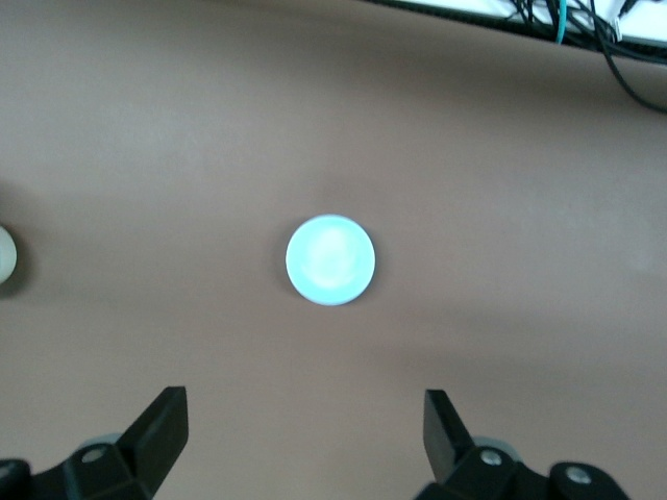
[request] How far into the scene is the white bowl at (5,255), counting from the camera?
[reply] I'd say 22.4 inches.
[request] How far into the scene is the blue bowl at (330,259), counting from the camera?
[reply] I'd say 23.1 inches.
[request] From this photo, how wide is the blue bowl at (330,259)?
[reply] About 4.8 inches, judging by the image.
